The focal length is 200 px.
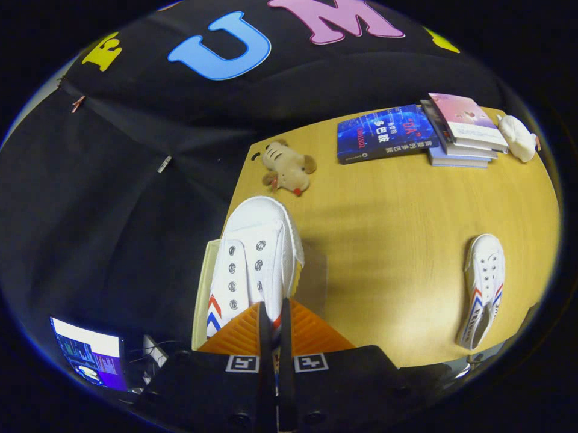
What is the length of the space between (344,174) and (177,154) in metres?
0.877

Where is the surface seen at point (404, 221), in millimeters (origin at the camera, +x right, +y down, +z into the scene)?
(238, 8, 355)

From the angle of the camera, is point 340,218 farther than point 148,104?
No

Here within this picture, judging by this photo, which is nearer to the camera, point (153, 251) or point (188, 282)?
point (153, 251)

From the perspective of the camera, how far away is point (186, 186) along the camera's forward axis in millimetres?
959

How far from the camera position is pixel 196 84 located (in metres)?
0.539

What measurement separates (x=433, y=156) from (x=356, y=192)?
0.219 metres

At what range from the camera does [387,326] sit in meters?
0.276

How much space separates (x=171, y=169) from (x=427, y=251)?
1128 millimetres

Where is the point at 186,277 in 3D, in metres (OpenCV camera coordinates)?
(-0.512, 0.351, 0.857)

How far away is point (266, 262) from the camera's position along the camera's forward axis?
14.8cm

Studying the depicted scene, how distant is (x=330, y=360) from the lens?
0.061 m

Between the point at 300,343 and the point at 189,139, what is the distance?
41.59 inches

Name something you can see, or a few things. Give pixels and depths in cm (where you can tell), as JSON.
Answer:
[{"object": "wooden table", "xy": [398, 240], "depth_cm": 34.7}, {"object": "pale storage box", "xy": [200, 294], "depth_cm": 33.1}, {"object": "lit screen", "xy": [88, 352]}, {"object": "white plush toy", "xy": [518, 138]}, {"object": "white canvas shoe", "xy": [254, 255], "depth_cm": 15.7}, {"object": "small plush animal", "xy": [288, 168], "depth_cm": 52.5}]

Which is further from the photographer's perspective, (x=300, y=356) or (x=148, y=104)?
(x=148, y=104)

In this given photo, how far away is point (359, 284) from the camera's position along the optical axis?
34.9 centimetres

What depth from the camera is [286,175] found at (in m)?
0.519

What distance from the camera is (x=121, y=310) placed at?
1.788ft
